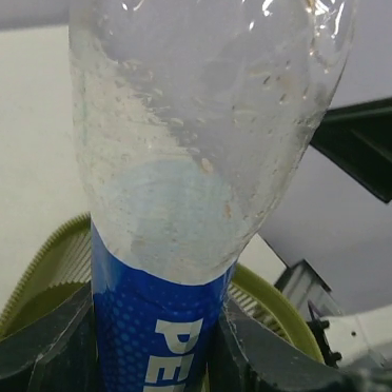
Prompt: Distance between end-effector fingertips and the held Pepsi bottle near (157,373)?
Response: 41mm

